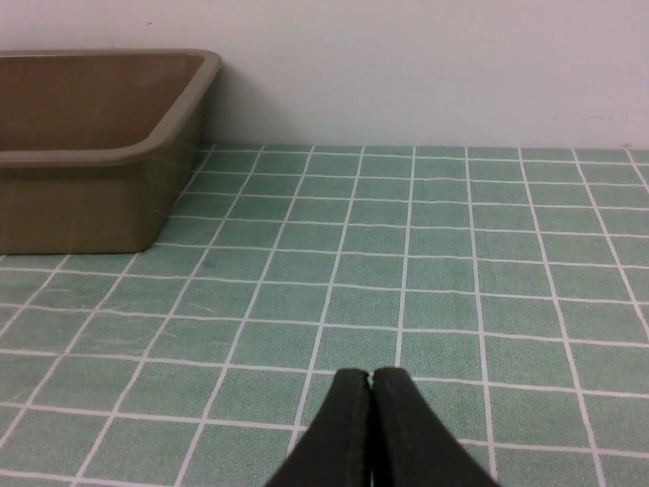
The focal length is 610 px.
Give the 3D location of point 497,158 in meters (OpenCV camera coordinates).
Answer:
(0.162, -0.079, 0.568)

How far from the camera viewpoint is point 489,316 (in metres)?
0.380

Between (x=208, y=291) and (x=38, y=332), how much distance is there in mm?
105

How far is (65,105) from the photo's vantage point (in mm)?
573

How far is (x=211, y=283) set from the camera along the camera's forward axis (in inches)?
16.65

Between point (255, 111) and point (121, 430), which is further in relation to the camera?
point (255, 111)

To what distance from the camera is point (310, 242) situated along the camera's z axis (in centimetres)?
46.0

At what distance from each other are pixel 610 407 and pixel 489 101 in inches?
13.00

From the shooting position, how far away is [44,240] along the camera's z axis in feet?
1.460

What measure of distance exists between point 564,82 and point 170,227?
0.366m

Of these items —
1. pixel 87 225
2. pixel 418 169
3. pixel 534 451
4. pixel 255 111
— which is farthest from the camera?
pixel 255 111

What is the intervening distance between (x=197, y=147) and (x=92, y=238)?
6.30 inches

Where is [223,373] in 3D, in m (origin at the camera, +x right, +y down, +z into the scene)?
(-0.057, 0.074, 0.350)

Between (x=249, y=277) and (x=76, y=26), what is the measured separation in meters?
0.316

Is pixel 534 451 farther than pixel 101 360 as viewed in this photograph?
No

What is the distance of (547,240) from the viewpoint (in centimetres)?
44.9

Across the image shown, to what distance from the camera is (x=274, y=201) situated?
1.690 feet

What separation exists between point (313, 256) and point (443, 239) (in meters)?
0.099

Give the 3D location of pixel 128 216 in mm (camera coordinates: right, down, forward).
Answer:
(-133, -19, 427)

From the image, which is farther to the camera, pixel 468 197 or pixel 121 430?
pixel 468 197

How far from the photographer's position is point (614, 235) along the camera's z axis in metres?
0.451

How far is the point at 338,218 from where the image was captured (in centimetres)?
48.8

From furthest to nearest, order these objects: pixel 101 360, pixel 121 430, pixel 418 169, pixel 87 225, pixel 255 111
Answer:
pixel 255 111, pixel 418 169, pixel 87 225, pixel 101 360, pixel 121 430
